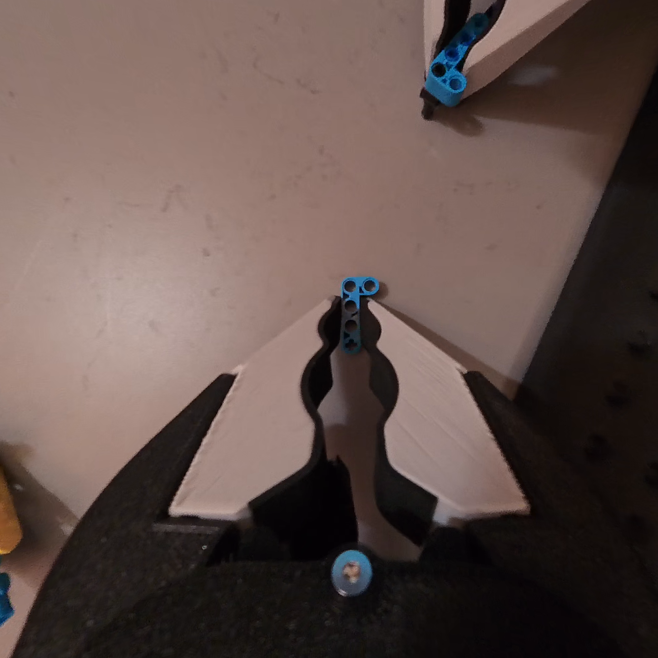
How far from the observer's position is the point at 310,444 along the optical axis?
0.075 m

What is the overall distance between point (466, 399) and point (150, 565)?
68mm

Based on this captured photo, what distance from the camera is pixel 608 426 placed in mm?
127

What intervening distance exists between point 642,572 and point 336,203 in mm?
148

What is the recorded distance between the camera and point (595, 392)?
5.04 inches

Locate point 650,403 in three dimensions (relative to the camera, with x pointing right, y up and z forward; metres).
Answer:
(0.120, -0.028, 0.126)

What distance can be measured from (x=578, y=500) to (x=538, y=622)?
0.026 m

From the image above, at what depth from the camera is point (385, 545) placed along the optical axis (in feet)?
0.491

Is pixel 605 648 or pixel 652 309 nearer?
pixel 605 648

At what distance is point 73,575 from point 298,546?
111mm

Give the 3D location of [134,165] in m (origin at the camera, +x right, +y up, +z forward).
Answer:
(-0.082, 0.070, 0.166)

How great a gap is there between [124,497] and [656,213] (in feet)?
0.621

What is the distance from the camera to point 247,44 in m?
0.166

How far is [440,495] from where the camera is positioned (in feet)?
0.209

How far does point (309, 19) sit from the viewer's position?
16.5cm

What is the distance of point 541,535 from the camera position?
2.23 inches

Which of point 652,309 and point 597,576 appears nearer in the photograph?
point 597,576

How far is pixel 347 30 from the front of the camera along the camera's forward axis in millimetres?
163

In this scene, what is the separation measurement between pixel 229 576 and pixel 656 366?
0.514ft

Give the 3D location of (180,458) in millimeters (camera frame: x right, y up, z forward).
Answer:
(-29, -26, 74)
